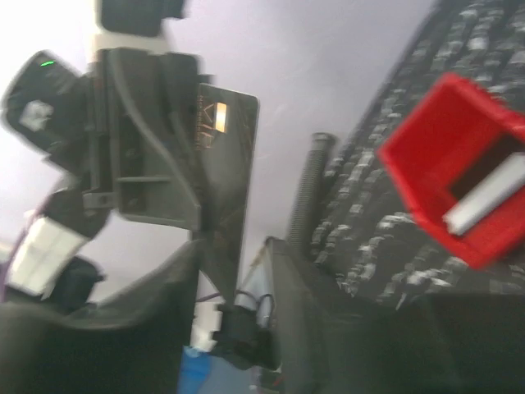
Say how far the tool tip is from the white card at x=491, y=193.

It's 27.3cm.

